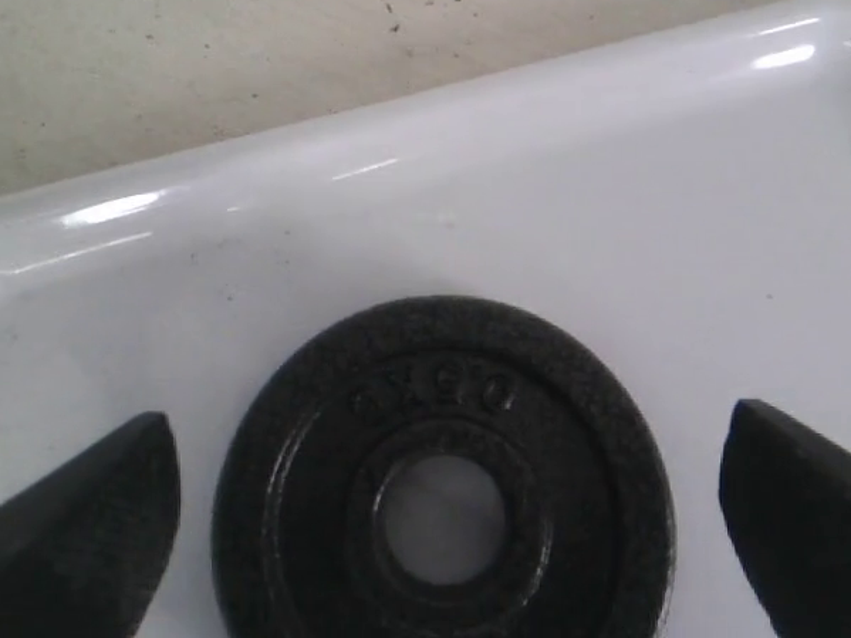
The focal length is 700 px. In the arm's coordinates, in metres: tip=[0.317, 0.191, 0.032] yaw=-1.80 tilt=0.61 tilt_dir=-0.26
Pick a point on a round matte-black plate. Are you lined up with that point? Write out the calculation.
Round matte-black plate: at (576, 439)
Going straight down, the gripper lands at: (455, 460)
Offset right in the picture ≈ 0.025 m
Offset up in the picture ≈ 0.005 m
Picture right, in the arm's axes = (cos(yaw), sin(yaw)) = (cos(-1.80), sin(-1.80)) = (-0.227, -0.974)
Picture up, in the arm's axes = (-sin(yaw), cos(yaw)) = (0.974, -0.227)
Move = offset right · picture right + offset up · picture up = 0.025 · (-0.227, -0.974) + 0.005 · (0.974, -0.227) = (-0.001, -0.025) m
Target = tip + move = (0.317, 0.191) + (-0.001, -0.025) = (0.316, 0.166) m
Length of the move = √((-0.001)² + (-0.025)²) = 0.025 m
Lined up (within 0.02 m)? 0.025 ≥ 0.02, so no
